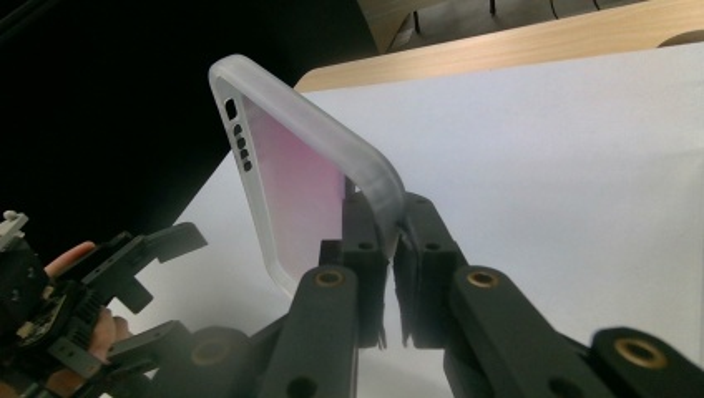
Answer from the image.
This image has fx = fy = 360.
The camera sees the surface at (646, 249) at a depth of 0.20 meters.
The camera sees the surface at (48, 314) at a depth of 0.22 meters.
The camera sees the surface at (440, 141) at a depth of 0.34 meters.
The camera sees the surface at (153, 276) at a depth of 0.48 meters.
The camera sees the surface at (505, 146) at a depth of 0.30 meters.
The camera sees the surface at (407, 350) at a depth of 0.24 meters.
